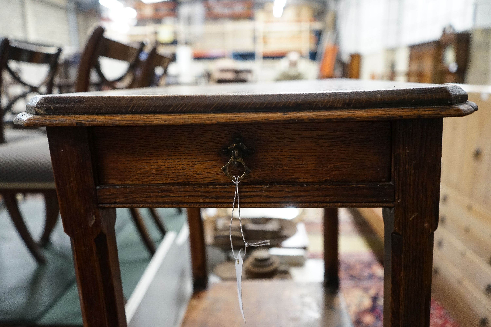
From the table top @ column 260, row 102, how far is the surface at column 307, row 169? Roughly is fine.
Answer:
~12 cm
Range to the table apron? Roughly is fine.
Answer:
~64 cm
Along the viewing direction, how far away is the drawer front? Roughly is fine.
Answer:
~63 cm
I'm wondering how far the white string tie @ column 238, row 208 is from the surface at column 183, row 182. Roughly is fine.
Answer:
~8 cm
